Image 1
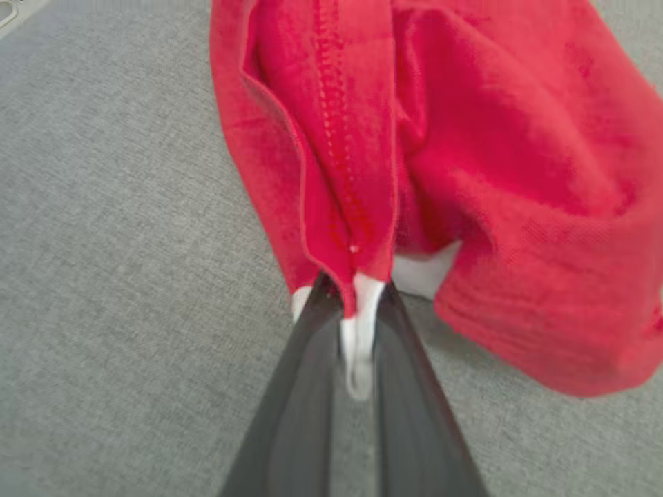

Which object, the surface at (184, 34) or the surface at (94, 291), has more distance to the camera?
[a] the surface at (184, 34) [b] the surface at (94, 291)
a
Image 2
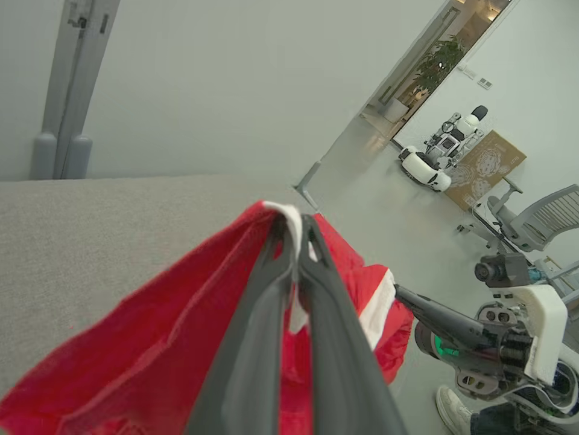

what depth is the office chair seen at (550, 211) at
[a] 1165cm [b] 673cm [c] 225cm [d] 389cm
c
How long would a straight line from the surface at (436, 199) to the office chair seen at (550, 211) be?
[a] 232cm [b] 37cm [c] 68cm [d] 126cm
d
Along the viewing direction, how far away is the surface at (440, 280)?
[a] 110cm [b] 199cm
b
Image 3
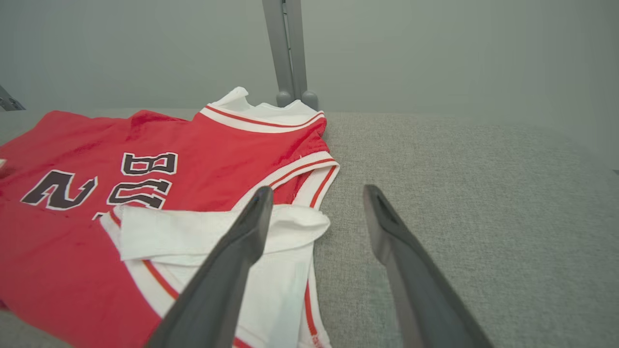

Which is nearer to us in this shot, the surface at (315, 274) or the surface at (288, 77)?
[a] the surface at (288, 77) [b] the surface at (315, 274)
b
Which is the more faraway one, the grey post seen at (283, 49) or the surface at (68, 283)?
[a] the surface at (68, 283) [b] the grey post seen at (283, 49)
b
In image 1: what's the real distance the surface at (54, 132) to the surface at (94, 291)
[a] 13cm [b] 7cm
b
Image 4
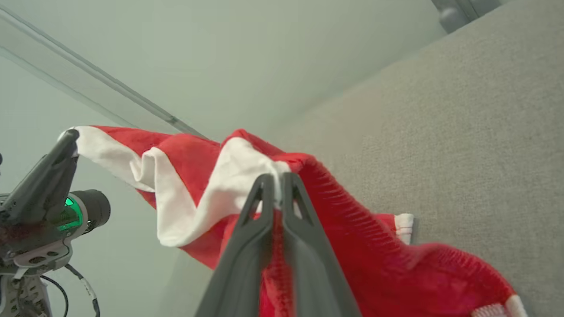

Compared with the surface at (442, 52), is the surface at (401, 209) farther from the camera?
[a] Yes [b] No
b
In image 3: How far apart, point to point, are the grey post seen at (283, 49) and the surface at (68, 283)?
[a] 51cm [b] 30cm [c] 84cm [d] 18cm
a
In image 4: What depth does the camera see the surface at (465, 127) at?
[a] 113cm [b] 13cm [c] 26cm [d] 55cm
c
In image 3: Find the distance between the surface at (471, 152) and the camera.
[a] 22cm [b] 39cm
a
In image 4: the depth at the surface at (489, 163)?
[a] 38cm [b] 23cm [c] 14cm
b
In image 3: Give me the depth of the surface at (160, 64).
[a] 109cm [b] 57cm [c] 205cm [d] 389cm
b
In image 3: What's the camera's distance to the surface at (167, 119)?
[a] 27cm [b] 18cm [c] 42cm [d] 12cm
a
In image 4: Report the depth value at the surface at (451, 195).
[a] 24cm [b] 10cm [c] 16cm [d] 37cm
a
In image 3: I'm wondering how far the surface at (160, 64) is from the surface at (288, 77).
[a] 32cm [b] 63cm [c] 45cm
a
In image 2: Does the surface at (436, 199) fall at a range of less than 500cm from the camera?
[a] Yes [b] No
a
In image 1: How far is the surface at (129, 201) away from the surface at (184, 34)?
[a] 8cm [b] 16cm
a
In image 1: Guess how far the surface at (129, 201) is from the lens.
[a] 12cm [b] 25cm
a
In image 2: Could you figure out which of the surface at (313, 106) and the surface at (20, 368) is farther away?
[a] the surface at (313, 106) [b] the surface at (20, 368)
a
